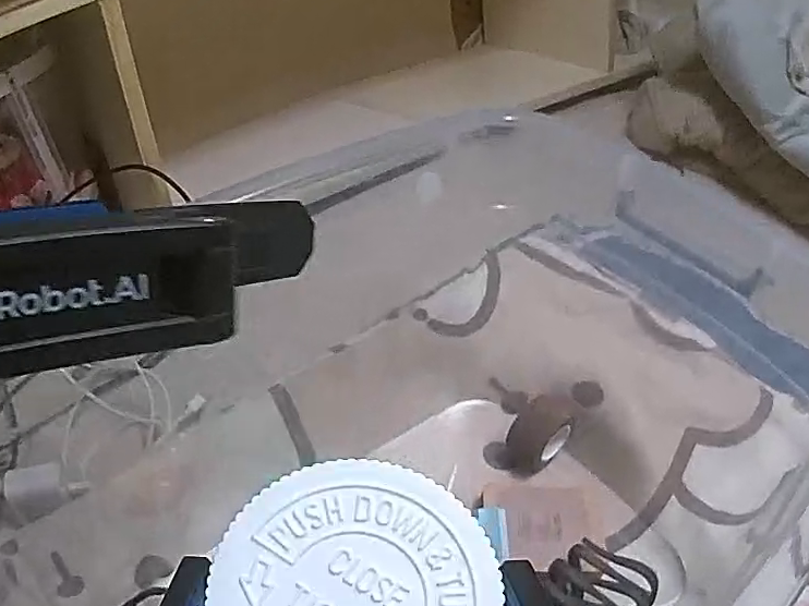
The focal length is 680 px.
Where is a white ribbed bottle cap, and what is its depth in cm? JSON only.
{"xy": [354, 586], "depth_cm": 10.2}
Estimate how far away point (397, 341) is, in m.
0.50
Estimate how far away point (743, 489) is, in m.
0.40
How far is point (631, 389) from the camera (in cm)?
46.4
